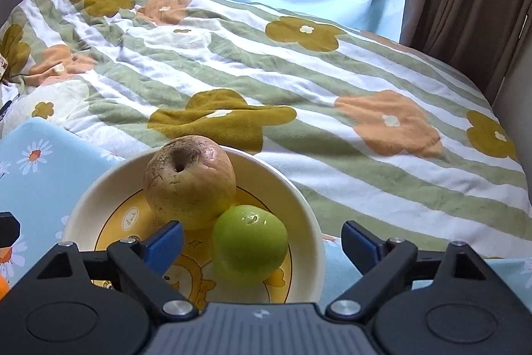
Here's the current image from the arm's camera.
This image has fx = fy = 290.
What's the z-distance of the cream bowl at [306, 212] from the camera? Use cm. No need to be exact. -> 21 centimeters
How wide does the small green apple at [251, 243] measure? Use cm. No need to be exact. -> 5 centimeters
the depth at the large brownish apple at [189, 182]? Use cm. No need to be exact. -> 19 centimeters
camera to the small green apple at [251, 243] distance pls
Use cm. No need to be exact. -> 18 centimeters
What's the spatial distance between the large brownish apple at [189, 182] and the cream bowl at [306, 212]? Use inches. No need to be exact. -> 4 inches
